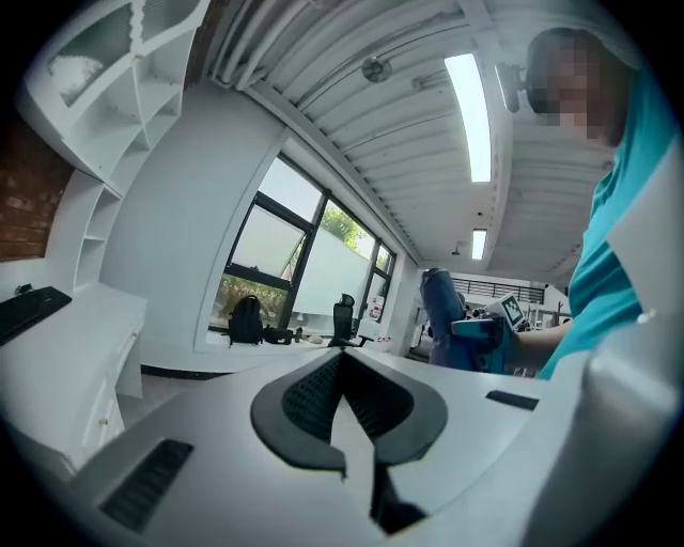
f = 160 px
Pixel x=385, y=173 appears at a camera distance of 2.02 m.
Ranking pixel x=320, y=325 and pixel x=253, y=161 by depth, the farther comes out as pixel x=320, y=325.
Between pixel x=328, y=334 and pixel x=286, y=339, the one that comes first in depth is pixel x=286, y=339.
